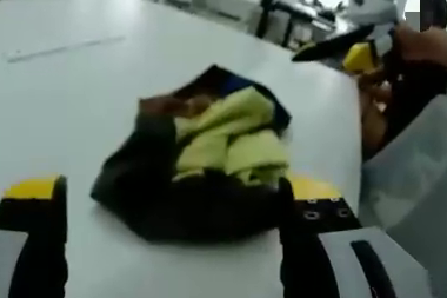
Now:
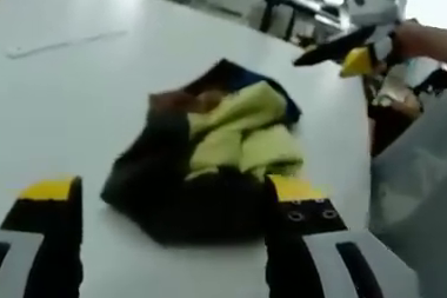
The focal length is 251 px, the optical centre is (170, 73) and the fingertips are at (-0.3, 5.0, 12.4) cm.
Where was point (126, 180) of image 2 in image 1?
[115, 180]
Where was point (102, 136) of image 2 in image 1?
[95, 137]
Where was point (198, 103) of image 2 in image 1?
[186, 107]
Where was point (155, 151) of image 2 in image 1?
[143, 153]
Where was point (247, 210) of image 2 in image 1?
[234, 211]
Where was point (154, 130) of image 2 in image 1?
[142, 133]
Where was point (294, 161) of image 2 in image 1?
[281, 165]
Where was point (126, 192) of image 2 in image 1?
[115, 192]
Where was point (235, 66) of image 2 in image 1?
[226, 71]
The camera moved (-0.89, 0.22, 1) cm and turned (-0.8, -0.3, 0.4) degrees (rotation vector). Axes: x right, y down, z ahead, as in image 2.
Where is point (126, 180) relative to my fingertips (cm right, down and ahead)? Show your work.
Same point in image 1: (115, 180)
Lens distortion: too large to triangulate
Depth ≈ 17.5 cm
Right of the camera ≈ -3.3 cm
Down from the camera ≈ 8.0 cm
From the fingertips = (right, down, depth) - fingertips = (-3.3, 8.0, 17.5) - (-0.3, 5.0, 12.4) = (-3.0, 3.0, 5.1) cm
Between the fingers? no
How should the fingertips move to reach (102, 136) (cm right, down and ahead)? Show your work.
Same point in image 1: (95, 137)
Lens distortion: small
Without the rotation = (95, 137) rotated by (0.8, 0.3, -0.4) degrees = (97, 134)
Disparity in x = 97 - 102 = -5 px, too small to triangulate
Depth ≈ 26.7 cm
Right of the camera ≈ -7.6 cm
Down from the camera ≈ 7.0 cm
From the fingertips = (right, down, depth) - fingertips = (-7.6, 7.0, 26.7) - (-0.3, 5.0, 12.4) = (-7.3, 2.0, 14.3) cm
Between the fingers? no
